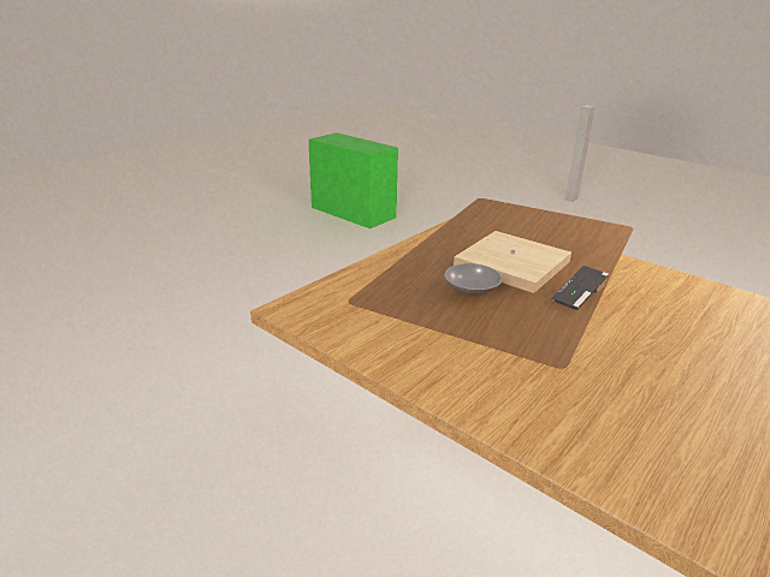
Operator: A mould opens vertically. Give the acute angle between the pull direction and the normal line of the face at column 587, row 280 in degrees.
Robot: 12
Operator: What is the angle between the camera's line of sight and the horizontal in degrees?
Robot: 29
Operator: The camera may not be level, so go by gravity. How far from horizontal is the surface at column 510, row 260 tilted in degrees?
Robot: 0
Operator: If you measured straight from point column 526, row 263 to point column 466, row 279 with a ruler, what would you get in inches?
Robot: 5
